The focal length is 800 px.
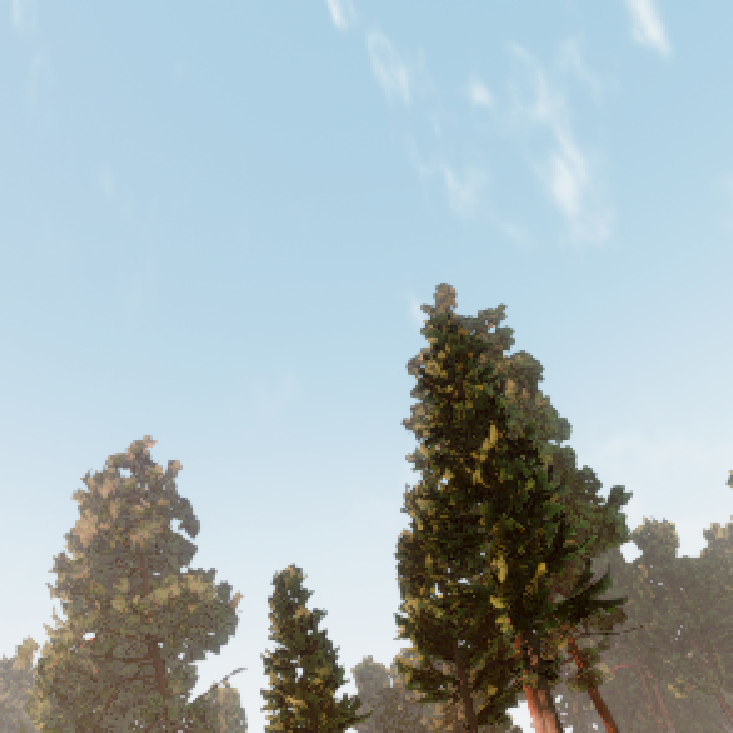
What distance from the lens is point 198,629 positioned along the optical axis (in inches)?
2736

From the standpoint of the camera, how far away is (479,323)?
207 ft

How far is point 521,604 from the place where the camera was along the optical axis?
22.7 metres

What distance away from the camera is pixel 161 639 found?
66.9 metres

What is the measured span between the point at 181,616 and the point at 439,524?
46558mm

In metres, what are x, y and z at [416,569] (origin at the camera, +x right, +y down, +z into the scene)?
(2.14, 9.40, 35.25)

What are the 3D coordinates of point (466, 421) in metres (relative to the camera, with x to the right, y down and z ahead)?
(3.15, 2.21, 27.39)

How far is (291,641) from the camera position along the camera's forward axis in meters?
36.7

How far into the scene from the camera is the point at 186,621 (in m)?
66.4

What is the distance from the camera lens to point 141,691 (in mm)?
71439

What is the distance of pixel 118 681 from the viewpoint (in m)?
67.9

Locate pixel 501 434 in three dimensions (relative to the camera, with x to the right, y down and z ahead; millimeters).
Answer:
(4039, 2472, 25746)

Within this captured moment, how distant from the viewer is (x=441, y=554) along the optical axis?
83.7 ft
